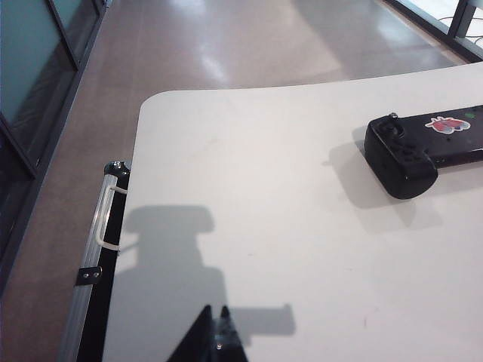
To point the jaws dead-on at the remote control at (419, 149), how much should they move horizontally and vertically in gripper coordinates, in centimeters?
right: 19.0 cm, then down: 7.0 cm
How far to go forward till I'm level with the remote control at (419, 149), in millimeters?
around 277 mm
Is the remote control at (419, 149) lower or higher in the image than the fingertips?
higher
